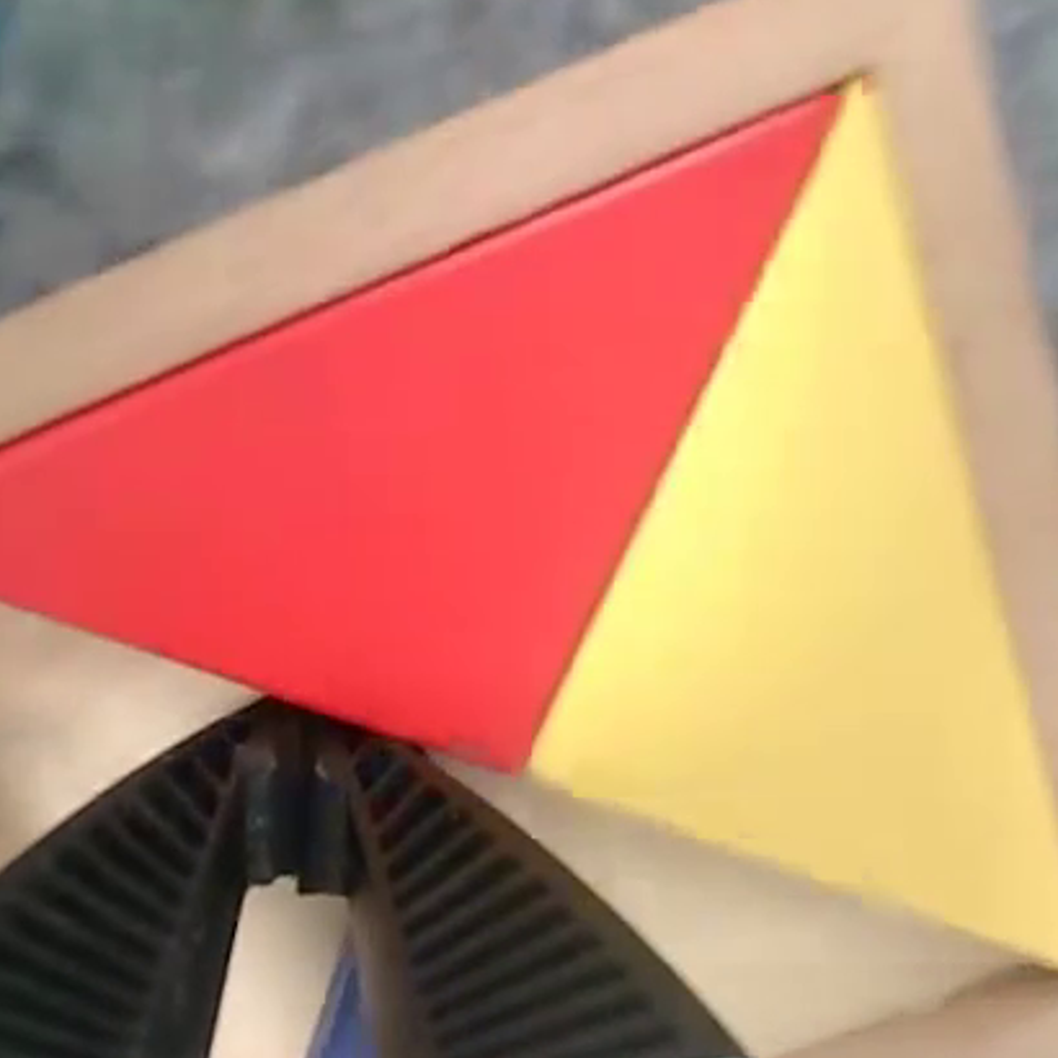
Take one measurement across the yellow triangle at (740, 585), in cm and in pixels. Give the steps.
Physical size ≈ 3.8 cm
Opposite edges: (594, 623), (979, 525)
Size in the image = √((979 - 594)² + (623 - 525)²) = 397 px
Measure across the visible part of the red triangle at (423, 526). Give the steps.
Physical size ≈ 4.7 cm
Opposite edges: (328, 304), (523, 760)
Size in the image = √((523 - 328)² + (760 - 304)²) = 496 px
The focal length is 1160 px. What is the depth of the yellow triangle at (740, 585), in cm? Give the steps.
Distance from the camera = focal length · physical size / size in the image = 1160 · 3.8 / 397 = 11.1 cm
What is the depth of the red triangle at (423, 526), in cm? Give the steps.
Distance from the camera = focal length · physical size / size in the image = 1160 · 4.7 / 496 = 11.0 cm
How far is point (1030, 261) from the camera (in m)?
0.114
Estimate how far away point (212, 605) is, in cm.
10.7
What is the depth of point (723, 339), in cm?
10.4
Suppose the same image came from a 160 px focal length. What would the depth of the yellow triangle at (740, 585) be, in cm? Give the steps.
Distance from the camera = focal length · physical size / size in the image = 160 · 3.8 / 397 = 1.5 cm
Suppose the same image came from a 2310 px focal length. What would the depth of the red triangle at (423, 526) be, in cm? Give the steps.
Distance from the camera = focal length · physical size / size in the image = 2310 · 4.7 / 496 = 21.9 cm
